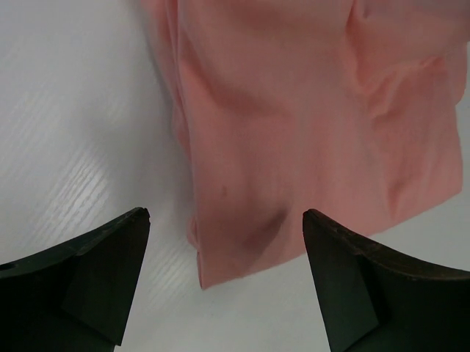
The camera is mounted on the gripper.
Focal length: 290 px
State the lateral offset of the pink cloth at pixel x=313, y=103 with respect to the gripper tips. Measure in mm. Right: 49 mm.
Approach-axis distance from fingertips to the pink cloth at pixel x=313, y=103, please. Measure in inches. 2.1 in.
